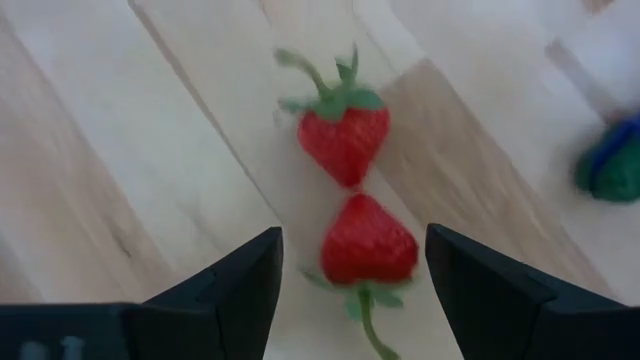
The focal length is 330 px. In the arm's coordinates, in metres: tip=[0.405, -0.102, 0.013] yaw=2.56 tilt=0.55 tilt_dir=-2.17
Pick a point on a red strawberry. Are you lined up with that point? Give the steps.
Red strawberry: pixel (370, 248)
Spot straight below the gripper: (353, 240)
Error right in the picture ≈ 0.004 m
Error up in the picture ≈ -0.004 m
Picture right, in the arm's axes = (cos(yaw), sin(yaw)) = (cos(2.56), sin(2.56)) = (-0.836, 0.549)
Picture up, in the arm's axes = (-sin(yaw), cos(yaw)) = (-0.549, -0.836)
Move = error right * picture right + error up * picture up = 0.004 * (-0.836, 0.549) + (-0.004) * (-0.549, -0.836) = (-0.001, 0.006) m
Goal = tip + move = (0.405, -0.102) + (-0.001, 0.006) = (0.404, -0.096) m
Distance to move = sqrt((-0.001)^2 + 0.006^2) = 0.006 m
Lined up (within 0.02 m)? 0.006 < 0.02, so yes
